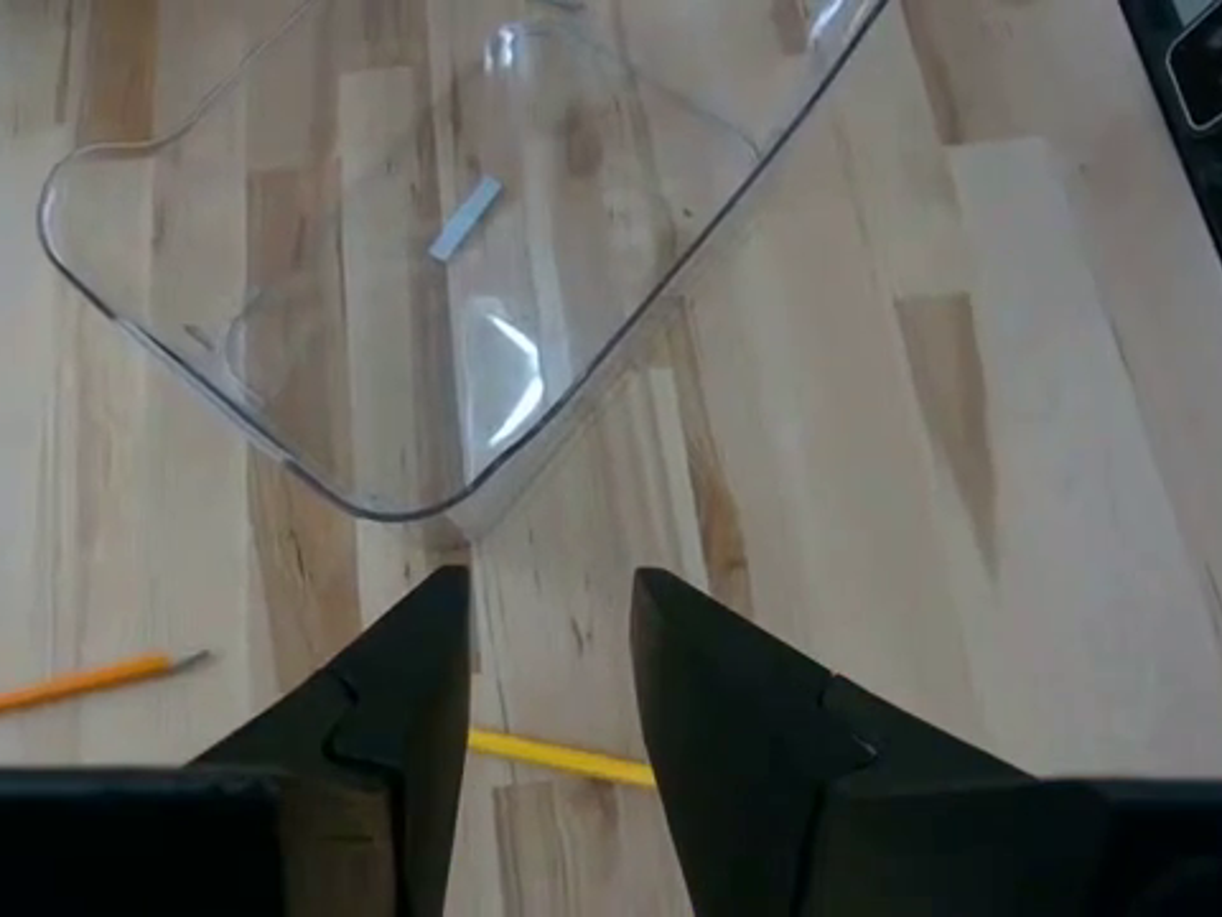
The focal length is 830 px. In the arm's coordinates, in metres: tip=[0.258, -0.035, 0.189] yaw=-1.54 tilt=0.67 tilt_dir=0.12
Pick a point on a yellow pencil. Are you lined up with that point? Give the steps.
Yellow pencil: pixel (492, 742)
Going straight down, the gripper lands at: (561, 692)
Offset right in the image ≈ -0.026 m
Offset up in the image ≈ -0.017 m
Image right, in the arm's axes = (cos(yaw), sin(yaw)) = (cos(-1.54), sin(-1.54)) = (0.031, -1.000)
Image up, in the arm's axes = (-sin(yaw), cos(yaw)) = (1.000, 0.031)
Move = offset right × image right + offset up × image up = -0.026 × (0.031, -1.000) + (-0.017) × (1.000, 0.031) = (-0.018, 0.025) m
Goal = tip + move = (0.258, -0.035) + (-0.018, 0.025) = (0.240, -0.010) m
Distance to move = √((-0.018)² + 0.025²) = 0.031 m
Lined up (within 0.02 m)? 0.031 ≥ 0.02, so no
